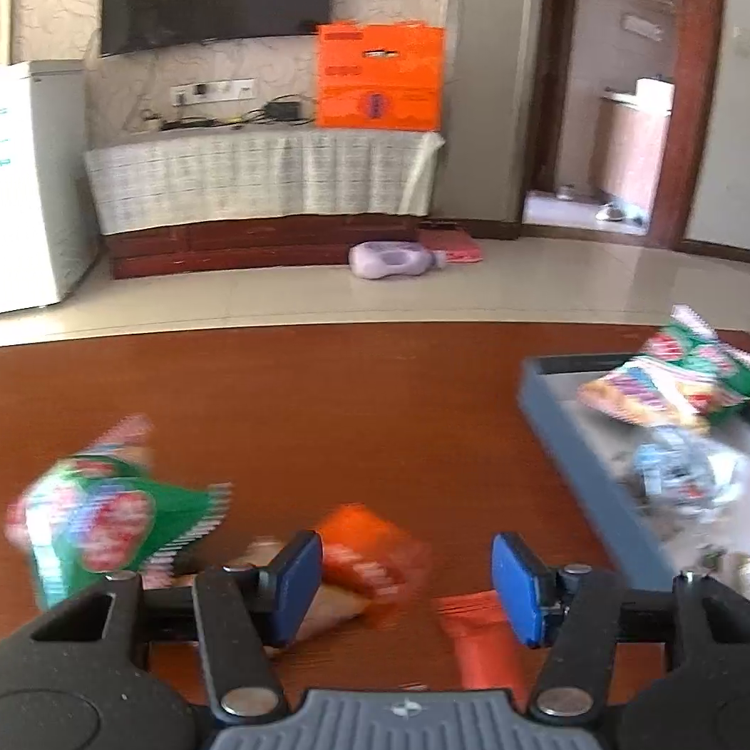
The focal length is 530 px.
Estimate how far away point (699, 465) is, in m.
0.287
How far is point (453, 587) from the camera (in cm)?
27.6
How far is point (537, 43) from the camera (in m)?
1.740
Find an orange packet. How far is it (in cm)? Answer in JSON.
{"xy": [372, 558], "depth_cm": 25.7}
